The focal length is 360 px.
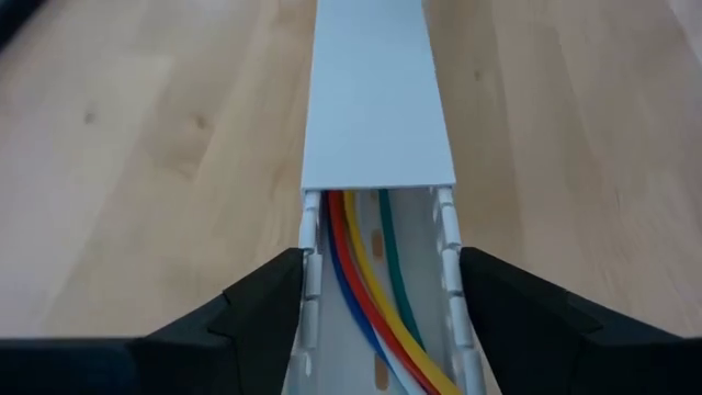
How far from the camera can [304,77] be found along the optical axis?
23.0 cm

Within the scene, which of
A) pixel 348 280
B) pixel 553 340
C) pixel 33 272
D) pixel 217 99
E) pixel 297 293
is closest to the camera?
pixel 553 340

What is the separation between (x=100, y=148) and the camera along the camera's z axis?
202 millimetres

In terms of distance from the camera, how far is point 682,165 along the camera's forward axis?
0.193 meters

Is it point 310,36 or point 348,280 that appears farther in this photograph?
point 310,36

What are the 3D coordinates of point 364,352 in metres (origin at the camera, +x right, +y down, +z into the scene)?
(0.004, 0.056, 0.132)

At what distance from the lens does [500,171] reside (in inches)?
7.58

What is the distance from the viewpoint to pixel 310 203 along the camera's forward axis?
0.109 m

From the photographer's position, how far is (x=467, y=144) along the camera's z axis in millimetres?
202

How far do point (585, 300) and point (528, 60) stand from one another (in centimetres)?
21.3

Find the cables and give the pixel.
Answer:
(364, 298)

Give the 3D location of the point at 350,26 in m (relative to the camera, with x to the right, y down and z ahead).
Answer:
(-0.001, -0.072, 0.147)

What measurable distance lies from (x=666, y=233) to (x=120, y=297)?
0.260 metres

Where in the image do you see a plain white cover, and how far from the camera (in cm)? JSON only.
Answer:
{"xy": [373, 100], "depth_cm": 12.6}

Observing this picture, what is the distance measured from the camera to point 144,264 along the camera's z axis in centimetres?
16.7

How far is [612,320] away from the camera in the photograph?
0.063 meters

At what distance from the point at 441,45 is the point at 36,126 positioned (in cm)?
26.1

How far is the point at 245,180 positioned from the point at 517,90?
0.175 meters

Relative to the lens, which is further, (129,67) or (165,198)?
(129,67)
